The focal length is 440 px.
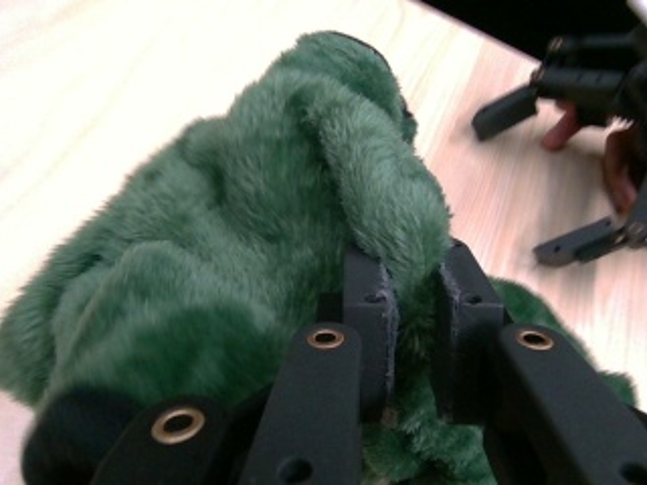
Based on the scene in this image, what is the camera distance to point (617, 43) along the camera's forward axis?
8.89 inches

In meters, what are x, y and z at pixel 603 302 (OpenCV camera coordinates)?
(0.155, 0.033, 0.228)

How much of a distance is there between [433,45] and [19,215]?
0.929 ft

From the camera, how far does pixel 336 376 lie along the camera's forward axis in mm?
62

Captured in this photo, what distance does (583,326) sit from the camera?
0.715 ft

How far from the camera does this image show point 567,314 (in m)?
0.220

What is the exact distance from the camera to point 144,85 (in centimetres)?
25.0

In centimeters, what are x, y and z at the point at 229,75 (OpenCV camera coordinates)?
(-5.5, -9.9, 26.7)

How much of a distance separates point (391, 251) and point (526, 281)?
0.167m

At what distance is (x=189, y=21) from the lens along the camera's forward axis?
0.940 feet

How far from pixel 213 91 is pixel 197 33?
54 mm

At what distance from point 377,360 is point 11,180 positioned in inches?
7.86

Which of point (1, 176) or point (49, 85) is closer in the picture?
point (1, 176)

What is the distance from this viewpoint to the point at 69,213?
202 mm

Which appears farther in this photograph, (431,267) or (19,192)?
(19,192)

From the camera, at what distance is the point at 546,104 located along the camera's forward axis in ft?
1.031

